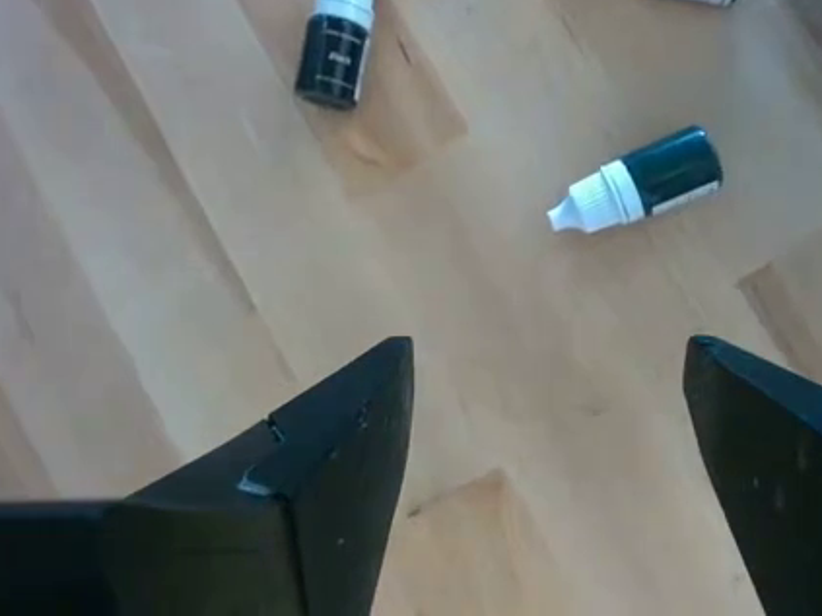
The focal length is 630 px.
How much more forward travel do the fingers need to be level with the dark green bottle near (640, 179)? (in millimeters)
About 74 millimeters, forward only.

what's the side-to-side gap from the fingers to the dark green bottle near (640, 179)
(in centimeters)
Probably 2.6 centimeters to the right.

